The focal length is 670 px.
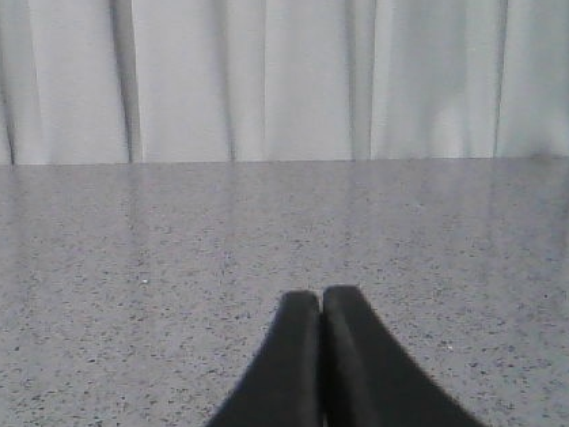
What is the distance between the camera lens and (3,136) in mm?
759

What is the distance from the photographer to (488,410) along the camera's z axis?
13.13 inches

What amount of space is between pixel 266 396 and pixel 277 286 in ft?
1.248

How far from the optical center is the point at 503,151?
0.773m

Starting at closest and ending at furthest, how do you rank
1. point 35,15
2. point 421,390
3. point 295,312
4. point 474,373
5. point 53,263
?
point 421,390, point 295,312, point 474,373, point 53,263, point 35,15

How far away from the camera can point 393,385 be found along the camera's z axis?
3.36 inches

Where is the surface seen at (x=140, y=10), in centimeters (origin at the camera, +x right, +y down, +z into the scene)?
(-15.5, -21.9, 70.9)

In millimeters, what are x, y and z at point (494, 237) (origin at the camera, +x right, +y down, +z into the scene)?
(168, 19, 544)

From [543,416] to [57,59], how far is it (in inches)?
23.61

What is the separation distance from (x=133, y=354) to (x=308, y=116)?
42.9 centimetres

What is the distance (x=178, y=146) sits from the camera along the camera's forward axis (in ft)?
2.497

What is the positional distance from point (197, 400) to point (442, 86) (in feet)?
1.735

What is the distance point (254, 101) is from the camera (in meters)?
0.756

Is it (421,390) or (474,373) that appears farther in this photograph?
(474,373)

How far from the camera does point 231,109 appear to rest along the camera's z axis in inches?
29.93

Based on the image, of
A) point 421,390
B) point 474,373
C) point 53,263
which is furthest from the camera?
point 53,263

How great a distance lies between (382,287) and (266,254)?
3.83 inches

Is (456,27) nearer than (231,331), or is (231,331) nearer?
(231,331)

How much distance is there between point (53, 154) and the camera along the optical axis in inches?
29.88

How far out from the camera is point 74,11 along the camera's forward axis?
706mm

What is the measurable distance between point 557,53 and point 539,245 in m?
0.313

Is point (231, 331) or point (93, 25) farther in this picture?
point (93, 25)

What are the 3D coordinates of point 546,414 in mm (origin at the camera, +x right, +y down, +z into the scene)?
(124, 94, 331)
